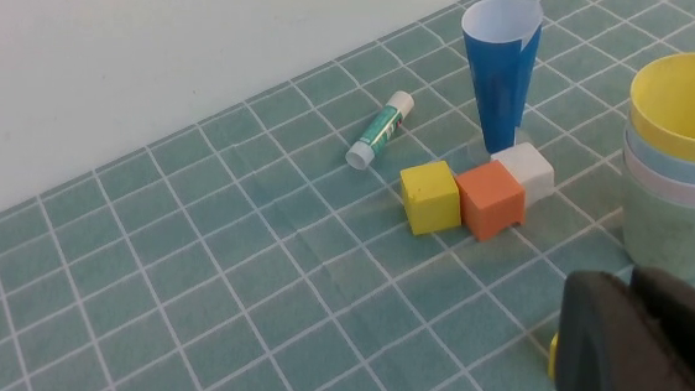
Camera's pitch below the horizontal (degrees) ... 45
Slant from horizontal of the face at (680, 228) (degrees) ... 82
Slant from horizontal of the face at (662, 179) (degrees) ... 89
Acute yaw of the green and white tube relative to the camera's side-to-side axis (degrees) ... 58
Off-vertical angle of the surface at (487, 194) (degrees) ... 87
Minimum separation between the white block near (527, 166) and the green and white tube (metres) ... 0.094
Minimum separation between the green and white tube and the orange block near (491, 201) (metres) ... 0.086
